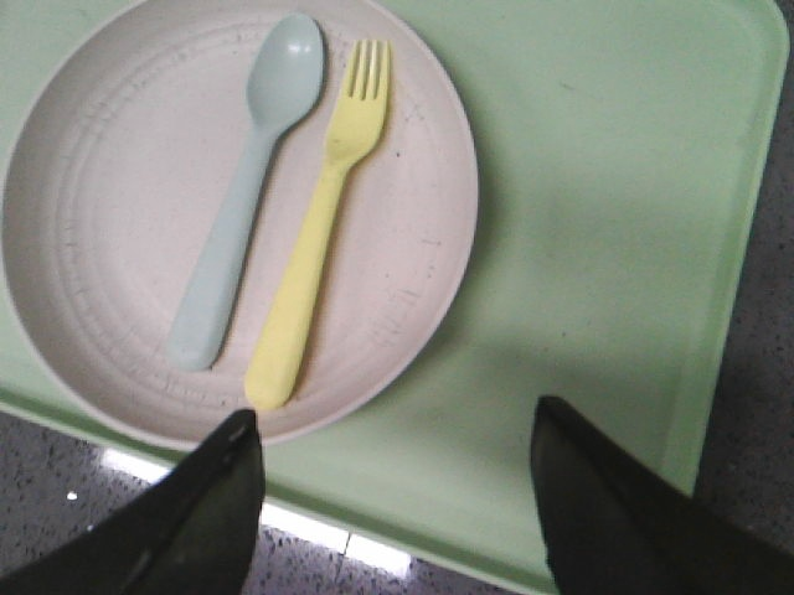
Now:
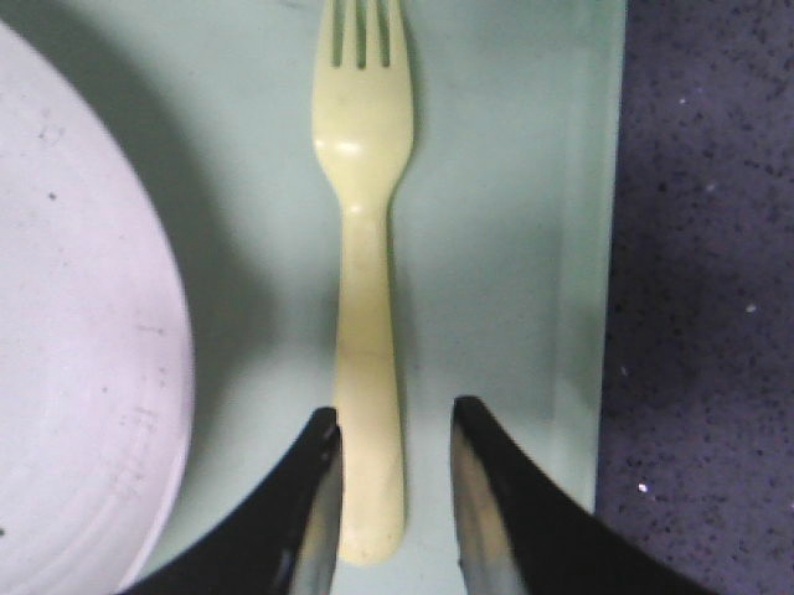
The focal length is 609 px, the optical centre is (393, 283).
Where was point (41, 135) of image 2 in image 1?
[407, 119]
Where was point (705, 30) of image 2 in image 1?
out of view
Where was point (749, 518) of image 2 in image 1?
out of view
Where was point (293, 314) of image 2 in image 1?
[517, 265]
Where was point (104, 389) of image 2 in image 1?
[387, 276]
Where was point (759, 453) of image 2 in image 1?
out of view
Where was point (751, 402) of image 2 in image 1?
out of view
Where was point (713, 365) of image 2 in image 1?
out of view
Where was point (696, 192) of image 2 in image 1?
out of view
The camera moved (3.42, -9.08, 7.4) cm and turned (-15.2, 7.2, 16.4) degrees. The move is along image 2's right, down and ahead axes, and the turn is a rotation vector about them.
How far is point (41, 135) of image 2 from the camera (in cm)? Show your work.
Match in image 1: (407, 119)
Lens distortion: small
Without the rotation = (407, 119) rotated by (15.2, -7.2, -16.4) degrees = (250, -58)
Disparity in x = 250 - 41 = 209 px
Pixels from centre = 250 - 393 = -143 px
Depth = (focal length * move right - pixels from centre * move ahead) / disparity = (609 * 3.42 - (-143) * 7.4) / 209 = (2082.78 - (-1058.2)) / 209 = 3140.98 / 209 = 15.0 cm
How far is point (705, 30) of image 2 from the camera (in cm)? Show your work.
Match in image 1: out of view, so can't triangulate
Depth by eye ~ 16.5 cm
